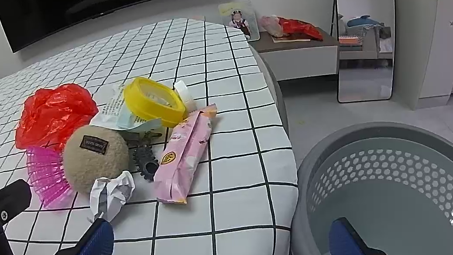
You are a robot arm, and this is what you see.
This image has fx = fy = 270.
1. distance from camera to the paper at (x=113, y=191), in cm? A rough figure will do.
20 cm.
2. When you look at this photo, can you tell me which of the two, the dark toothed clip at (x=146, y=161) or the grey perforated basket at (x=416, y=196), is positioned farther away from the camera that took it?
The grey perforated basket.
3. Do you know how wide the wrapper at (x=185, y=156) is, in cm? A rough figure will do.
3 cm.
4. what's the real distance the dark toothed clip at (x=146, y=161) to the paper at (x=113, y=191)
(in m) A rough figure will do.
0.05 m.
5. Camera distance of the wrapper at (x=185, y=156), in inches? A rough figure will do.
9 in.
